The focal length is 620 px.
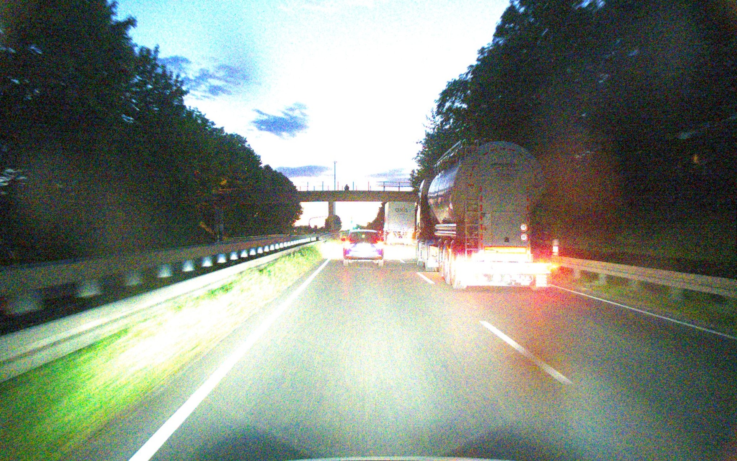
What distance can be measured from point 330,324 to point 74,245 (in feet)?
102

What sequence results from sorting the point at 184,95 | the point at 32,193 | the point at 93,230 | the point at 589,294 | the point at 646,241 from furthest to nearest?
the point at 184,95 → the point at 93,230 → the point at 32,193 → the point at 646,241 → the point at 589,294

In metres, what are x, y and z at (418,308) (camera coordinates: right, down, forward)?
(0.85, 1.49, 11.87)

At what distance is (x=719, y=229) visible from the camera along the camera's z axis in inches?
766

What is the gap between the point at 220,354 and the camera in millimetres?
7329

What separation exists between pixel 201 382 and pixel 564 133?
22487mm

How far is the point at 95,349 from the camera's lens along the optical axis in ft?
16.0

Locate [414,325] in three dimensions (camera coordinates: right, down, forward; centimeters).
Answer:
(62, 146, 963)

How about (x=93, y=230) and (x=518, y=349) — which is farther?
(x=93, y=230)

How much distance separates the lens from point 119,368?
557cm

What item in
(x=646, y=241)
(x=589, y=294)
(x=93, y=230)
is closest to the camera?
(x=589, y=294)

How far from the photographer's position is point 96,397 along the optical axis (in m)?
4.67

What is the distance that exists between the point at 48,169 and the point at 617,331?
31014 mm

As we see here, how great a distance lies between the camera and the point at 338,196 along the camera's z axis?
245ft

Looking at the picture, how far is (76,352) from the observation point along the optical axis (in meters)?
5.20

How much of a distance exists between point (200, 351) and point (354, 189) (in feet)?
217

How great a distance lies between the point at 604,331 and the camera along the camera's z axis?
30.8ft

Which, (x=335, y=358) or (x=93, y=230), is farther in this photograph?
(x=93, y=230)

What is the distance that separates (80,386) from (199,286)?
16.8 feet

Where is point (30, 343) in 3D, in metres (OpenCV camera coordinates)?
(-2.61, 0.84, 4.69)

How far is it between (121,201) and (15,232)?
51.1 feet

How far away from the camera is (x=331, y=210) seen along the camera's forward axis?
7491cm
